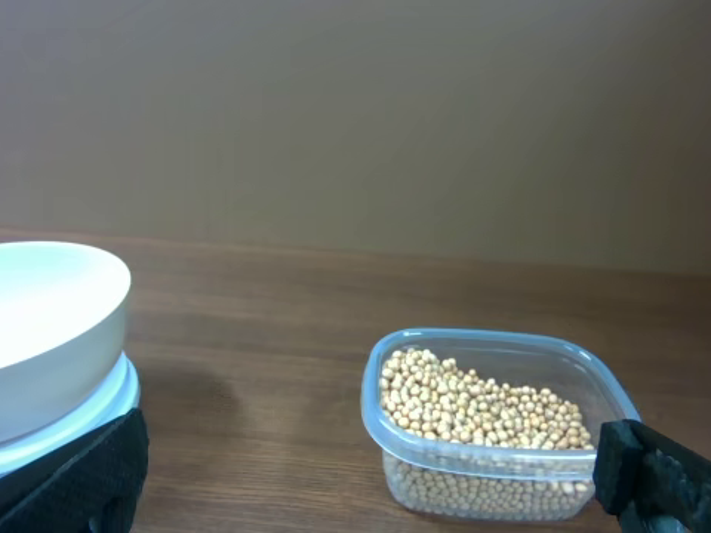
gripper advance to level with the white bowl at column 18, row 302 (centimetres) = 23.7
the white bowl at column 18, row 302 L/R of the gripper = left
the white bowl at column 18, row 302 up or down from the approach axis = down
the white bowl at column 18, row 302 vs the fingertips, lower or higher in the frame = higher
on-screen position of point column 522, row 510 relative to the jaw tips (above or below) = below
